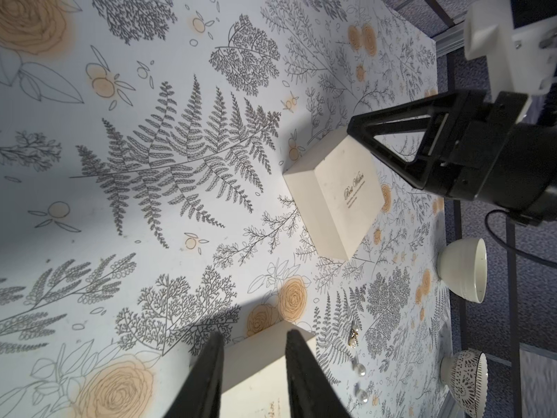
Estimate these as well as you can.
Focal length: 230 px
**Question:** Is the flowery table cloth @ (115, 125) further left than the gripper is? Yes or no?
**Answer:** Yes

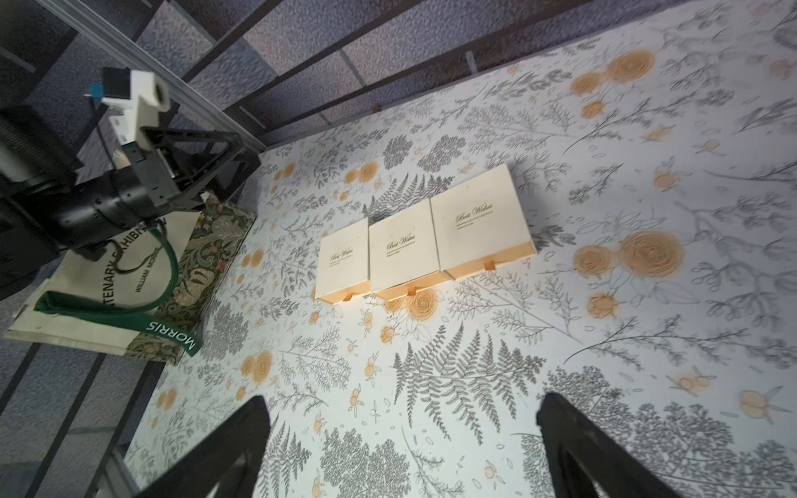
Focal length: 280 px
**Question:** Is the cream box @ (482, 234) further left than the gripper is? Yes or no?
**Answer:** No

